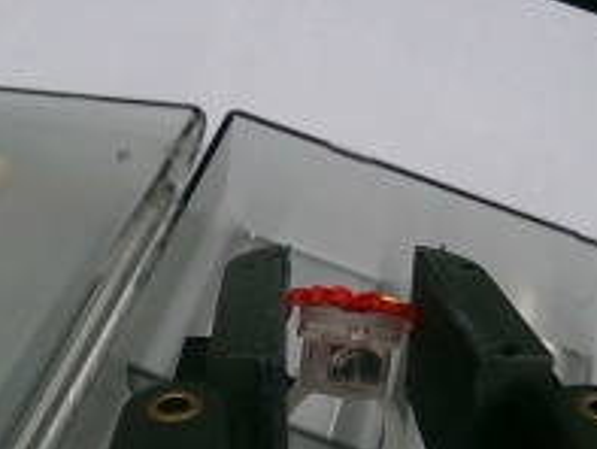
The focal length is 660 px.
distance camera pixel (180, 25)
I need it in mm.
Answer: approx. 239 millimeters
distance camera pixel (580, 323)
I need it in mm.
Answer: approx. 176 millimeters
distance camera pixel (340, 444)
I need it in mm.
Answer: approx. 153 millimeters
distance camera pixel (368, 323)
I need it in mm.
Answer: approx. 90 millimeters
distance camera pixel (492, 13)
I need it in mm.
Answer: approx. 274 millimeters
